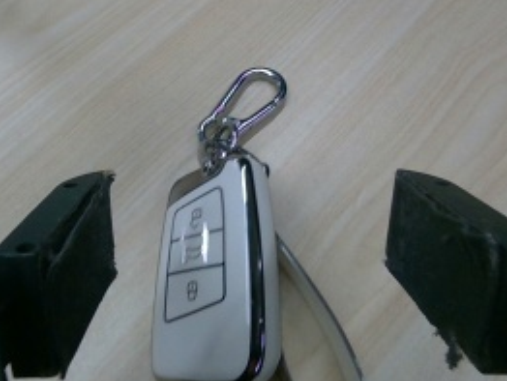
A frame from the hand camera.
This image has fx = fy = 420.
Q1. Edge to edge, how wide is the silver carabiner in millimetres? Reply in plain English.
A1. To fit around the silver carabiner, the fingers should spread 17 mm.

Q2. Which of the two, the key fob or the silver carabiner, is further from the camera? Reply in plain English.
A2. Comparing the key fob with the silver carabiner, the object at greater depth is the silver carabiner.

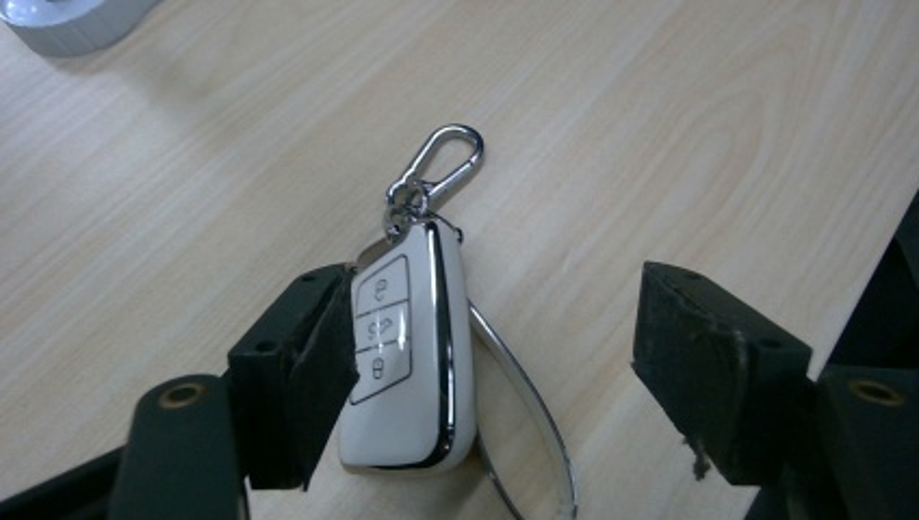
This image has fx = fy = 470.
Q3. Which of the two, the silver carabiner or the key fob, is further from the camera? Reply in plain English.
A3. Comparing the silver carabiner with the key fob, the object at greater depth is the silver carabiner.

